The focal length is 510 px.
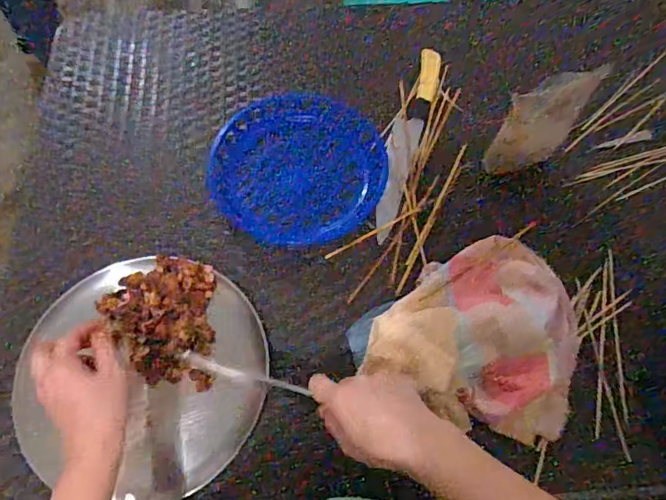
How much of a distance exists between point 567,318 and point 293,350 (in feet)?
1.035

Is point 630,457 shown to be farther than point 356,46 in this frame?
No

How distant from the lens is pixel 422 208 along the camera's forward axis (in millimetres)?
645

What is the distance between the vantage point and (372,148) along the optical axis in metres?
0.687

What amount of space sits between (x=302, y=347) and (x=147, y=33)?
1.775 feet

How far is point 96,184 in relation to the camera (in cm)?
67.7

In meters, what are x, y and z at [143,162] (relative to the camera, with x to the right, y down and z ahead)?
(-0.263, -0.121, 0.701)

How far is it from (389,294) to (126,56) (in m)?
0.533

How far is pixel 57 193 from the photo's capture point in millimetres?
658

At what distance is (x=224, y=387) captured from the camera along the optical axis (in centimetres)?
56.1

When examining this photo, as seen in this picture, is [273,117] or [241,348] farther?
[273,117]

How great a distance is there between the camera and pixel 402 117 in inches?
27.91

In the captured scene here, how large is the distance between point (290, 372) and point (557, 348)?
295mm

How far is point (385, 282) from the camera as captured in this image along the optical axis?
618mm

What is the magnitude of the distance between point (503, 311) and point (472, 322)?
0.037 metres

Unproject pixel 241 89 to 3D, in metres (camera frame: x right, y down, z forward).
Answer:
(-0.135, -0.237, 0.747)

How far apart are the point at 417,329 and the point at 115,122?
51.5 cm

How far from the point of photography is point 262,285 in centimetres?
63.7

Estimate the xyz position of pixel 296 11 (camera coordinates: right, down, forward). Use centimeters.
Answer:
(-5.9, -38.4, 81.6)

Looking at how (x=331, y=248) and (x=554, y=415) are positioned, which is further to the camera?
(x=331, y=248)

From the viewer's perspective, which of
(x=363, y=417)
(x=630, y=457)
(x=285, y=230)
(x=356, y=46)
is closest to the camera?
(x=363, y=417)

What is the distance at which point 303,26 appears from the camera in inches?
31.59

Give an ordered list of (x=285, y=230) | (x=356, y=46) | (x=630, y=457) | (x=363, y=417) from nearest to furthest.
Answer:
(x=363, y=417)
(x=630, y=457)
(x=285, y=230)
(x=356, y=46)
